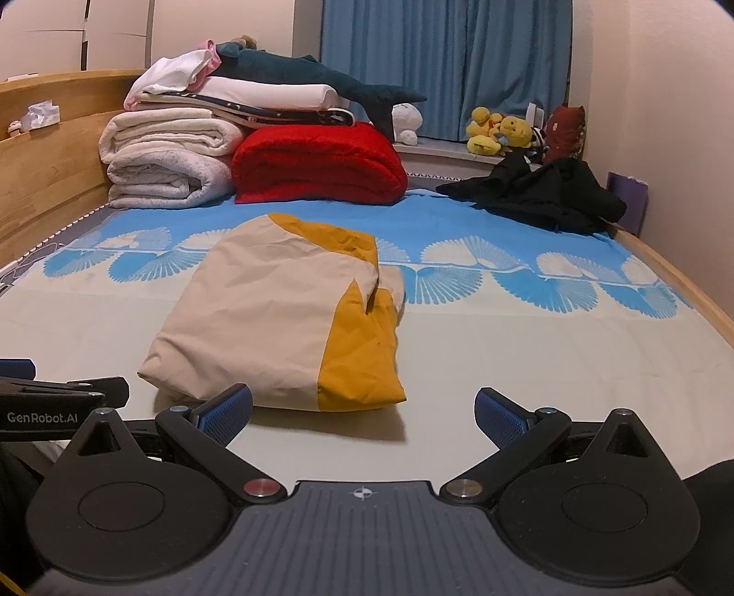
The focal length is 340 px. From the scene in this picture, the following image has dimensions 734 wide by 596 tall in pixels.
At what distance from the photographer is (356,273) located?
0.483 m

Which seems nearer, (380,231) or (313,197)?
(380,231)

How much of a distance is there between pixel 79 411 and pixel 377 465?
26.7 centimetres

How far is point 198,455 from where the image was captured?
6.4 cm

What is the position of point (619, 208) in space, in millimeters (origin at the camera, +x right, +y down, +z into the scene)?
(898, -351, 931)

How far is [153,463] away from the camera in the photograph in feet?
0.183

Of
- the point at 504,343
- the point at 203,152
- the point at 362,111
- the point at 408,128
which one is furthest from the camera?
the point at 408,128

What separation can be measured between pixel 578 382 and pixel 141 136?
1.468 meters

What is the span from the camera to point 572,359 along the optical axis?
455 millimetres

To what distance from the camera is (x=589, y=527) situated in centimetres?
3.9

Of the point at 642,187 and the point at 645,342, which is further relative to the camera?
the point at 642,187

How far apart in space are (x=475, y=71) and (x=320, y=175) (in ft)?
5.151

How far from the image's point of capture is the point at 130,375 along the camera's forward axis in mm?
386

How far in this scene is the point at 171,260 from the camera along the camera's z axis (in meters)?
0.687

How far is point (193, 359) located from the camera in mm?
340

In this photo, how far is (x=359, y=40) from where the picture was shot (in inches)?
65.97

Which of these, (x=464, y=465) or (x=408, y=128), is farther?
(x=408, y=128)

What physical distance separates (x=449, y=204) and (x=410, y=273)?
1.910ft

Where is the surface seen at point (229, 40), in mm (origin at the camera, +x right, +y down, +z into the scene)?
(-649, -1273, 1162)

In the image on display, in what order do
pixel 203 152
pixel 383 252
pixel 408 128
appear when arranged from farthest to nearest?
pixel 408 128 > pixel 203 152 > pixel 383 252

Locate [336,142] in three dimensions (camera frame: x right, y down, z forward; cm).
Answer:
(-8.7, -50.2, 95.2)

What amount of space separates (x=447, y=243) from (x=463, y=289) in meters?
0.233

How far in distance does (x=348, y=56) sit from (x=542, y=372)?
2152mm
